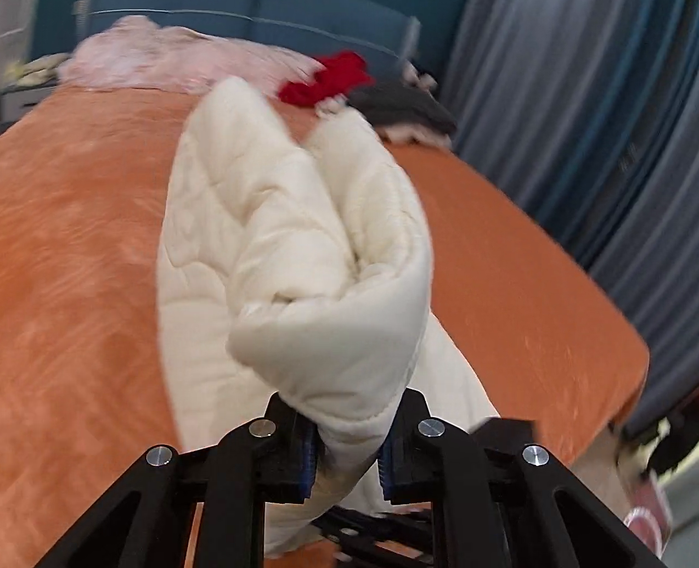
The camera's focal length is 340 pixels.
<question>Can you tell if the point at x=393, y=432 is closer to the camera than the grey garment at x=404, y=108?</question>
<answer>yes</answer>
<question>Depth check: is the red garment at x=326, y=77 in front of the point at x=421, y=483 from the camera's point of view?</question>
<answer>no</answer>
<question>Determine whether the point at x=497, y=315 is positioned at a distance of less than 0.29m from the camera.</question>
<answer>no</answer>
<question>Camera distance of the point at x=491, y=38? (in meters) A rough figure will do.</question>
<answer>It's roughly 1.49m from the lens.</answer>
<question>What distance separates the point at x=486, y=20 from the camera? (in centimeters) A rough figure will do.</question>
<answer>149cm from the camera.</answer>
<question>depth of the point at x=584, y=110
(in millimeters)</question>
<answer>1106mm.</answer>
